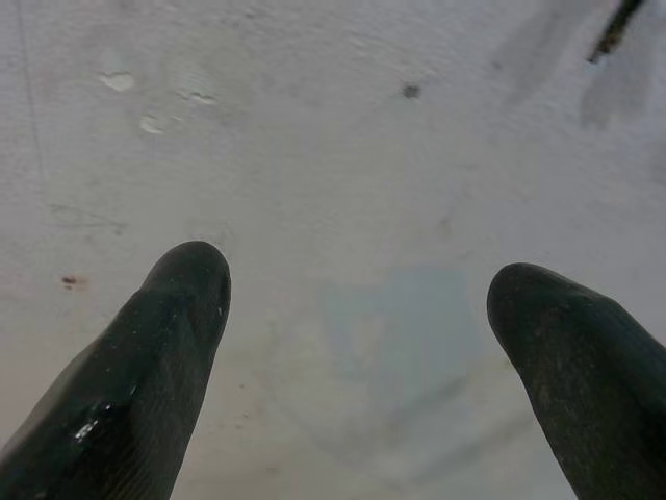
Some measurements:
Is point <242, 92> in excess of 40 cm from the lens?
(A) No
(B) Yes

(A)

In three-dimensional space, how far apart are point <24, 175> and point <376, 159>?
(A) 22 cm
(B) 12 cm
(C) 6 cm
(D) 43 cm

(A)

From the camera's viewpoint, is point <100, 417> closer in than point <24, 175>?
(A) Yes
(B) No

(A)

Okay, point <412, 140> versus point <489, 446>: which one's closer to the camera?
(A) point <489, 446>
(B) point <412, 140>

(B)

